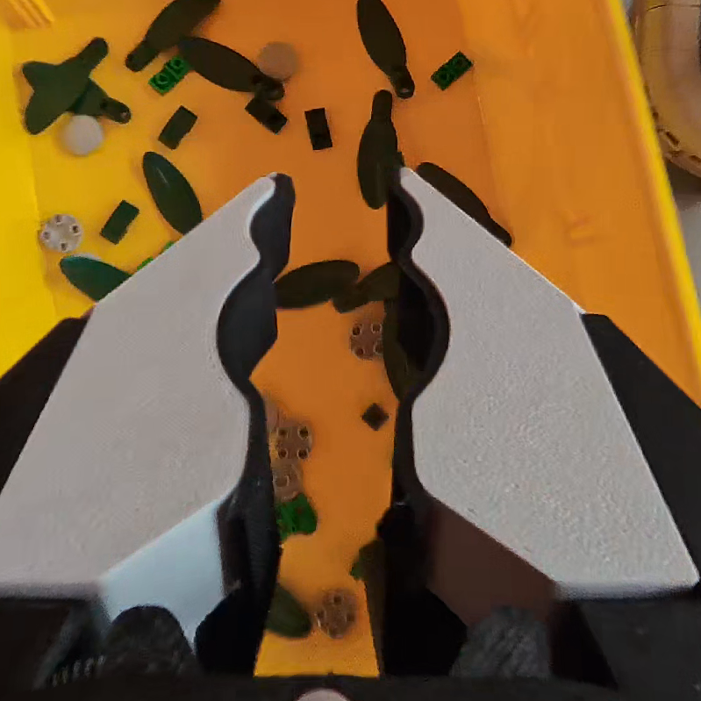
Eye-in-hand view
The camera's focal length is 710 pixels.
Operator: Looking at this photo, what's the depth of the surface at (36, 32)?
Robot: 269 mm.
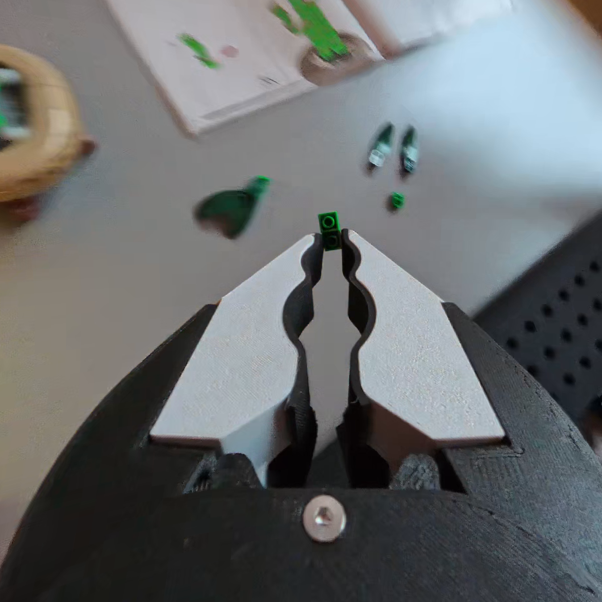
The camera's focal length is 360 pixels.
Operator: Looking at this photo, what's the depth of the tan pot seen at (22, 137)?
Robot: 209 mm.
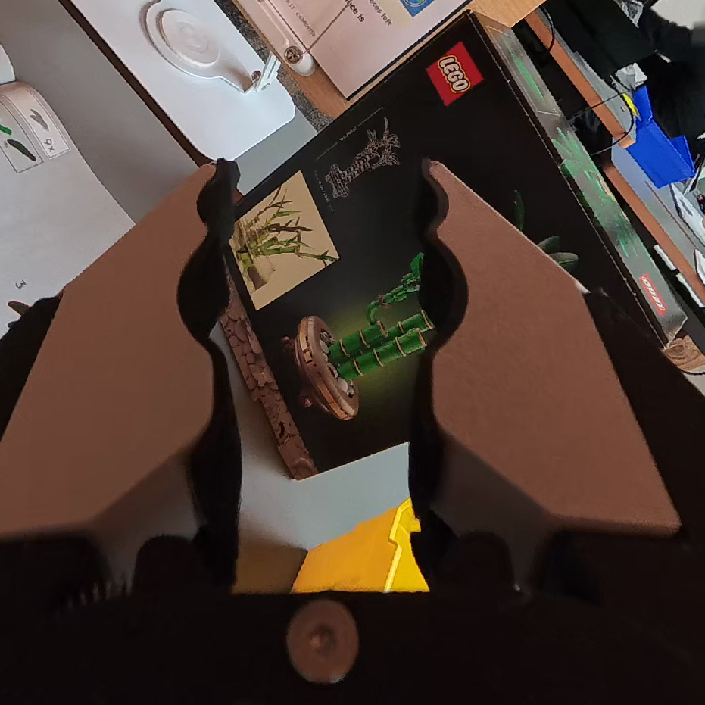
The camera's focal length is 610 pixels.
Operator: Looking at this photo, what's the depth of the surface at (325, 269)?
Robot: 384 mm.
